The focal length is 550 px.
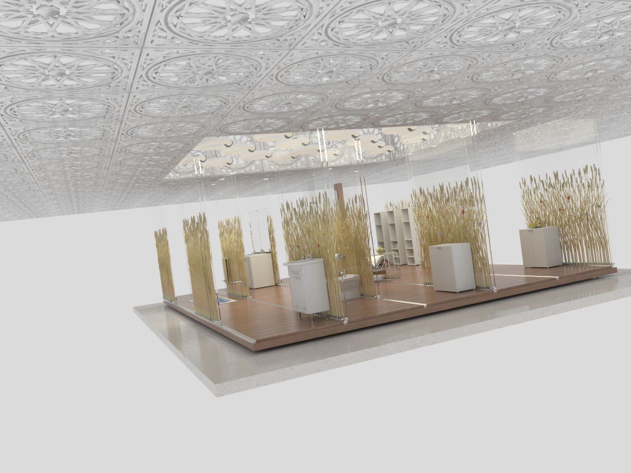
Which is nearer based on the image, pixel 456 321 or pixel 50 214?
pixel 456 321

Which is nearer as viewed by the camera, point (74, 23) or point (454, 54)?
point (74, 23)

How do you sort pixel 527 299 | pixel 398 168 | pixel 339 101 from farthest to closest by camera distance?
pixel 398 168 > pixel 527 299 > pixel 339 101

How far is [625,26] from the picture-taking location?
17.3 ft

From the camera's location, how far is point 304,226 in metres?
7.88

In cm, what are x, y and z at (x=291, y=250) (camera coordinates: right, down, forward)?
(-38, 22, 850)

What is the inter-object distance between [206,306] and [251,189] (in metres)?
5.90

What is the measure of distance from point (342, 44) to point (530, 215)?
7.13 meters

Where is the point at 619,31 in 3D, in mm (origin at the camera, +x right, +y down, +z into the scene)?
(3024, -2037, 5433)

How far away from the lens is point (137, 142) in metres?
7.77

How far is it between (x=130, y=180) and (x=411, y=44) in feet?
27.5

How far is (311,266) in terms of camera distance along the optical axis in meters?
7.35

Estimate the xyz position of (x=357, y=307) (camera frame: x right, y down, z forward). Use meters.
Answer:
(0.62, 1.06, 8.21)

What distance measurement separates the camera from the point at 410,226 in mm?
14154

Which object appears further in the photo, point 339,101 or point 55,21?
point 339,101

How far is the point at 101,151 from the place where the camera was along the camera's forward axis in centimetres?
813

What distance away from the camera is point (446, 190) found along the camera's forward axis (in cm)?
879

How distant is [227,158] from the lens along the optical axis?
12311mm

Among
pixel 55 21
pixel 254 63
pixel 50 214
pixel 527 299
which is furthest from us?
pixel 50 214

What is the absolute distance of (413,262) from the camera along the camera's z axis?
1415 cm

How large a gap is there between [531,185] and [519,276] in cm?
217

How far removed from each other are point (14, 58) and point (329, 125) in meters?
5.03

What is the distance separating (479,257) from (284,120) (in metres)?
3.56
